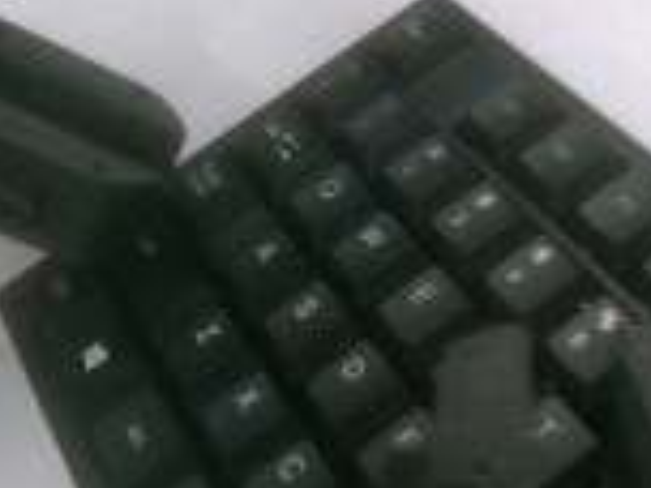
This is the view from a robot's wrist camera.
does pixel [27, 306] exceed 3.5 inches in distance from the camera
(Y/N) Y
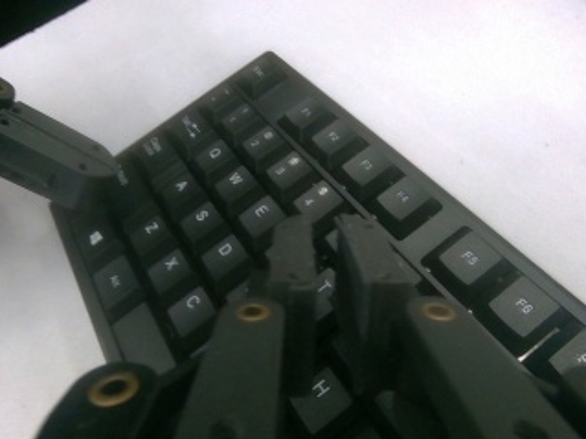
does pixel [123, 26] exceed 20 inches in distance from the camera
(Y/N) N
